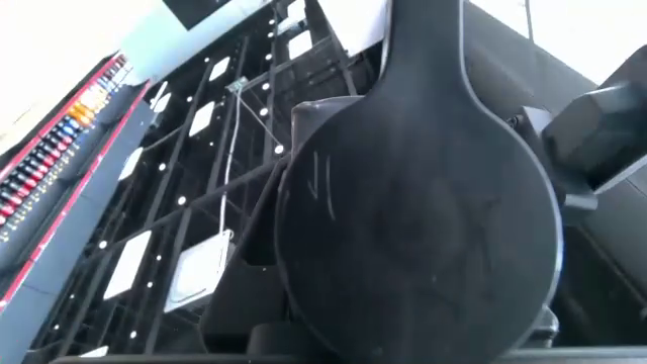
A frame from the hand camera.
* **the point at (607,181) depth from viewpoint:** 7.7 in
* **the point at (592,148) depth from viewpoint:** 7.6 in
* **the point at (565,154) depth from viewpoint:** 8.0 in
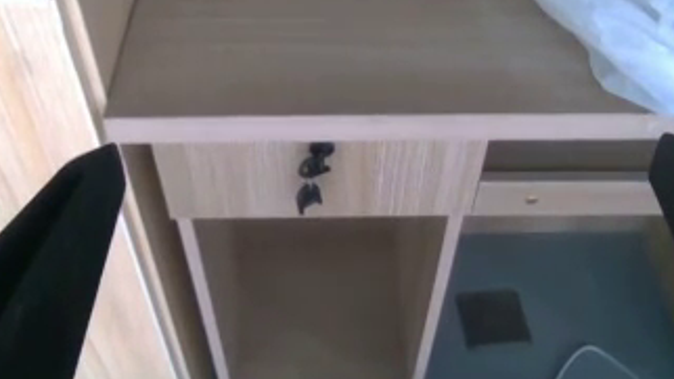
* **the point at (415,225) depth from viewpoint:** 35.6 in
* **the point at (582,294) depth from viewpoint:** 47.9 in
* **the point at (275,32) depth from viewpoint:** 24.3 in
